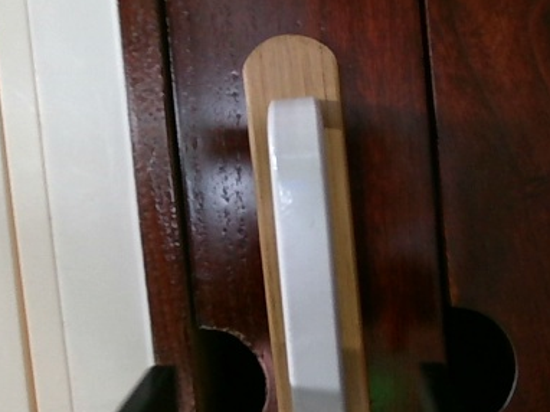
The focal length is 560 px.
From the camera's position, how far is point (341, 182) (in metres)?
0.169

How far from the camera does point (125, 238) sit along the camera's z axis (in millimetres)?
184

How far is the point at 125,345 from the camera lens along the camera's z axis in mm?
189

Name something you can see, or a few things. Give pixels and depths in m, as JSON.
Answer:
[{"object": "white bar handle", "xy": [307, 314], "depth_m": 0.148}]

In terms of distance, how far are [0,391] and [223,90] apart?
0.123m

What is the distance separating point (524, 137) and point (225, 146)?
0.094 m

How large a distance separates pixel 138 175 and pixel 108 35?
4.4cm

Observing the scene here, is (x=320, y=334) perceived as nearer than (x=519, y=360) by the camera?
Yes

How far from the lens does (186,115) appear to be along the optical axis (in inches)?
6.97

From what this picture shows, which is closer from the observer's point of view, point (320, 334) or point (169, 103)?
point (320, 334)

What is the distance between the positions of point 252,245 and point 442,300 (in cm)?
6.3

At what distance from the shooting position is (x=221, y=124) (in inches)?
6.94

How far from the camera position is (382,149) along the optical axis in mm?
171

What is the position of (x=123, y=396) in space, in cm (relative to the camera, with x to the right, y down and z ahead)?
(-4.9, 6.2, 19.1)

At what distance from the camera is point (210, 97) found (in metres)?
0.175

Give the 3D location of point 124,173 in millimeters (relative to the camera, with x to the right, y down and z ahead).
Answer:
(-47, -10, 182)

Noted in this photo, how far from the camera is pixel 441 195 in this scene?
171 mm
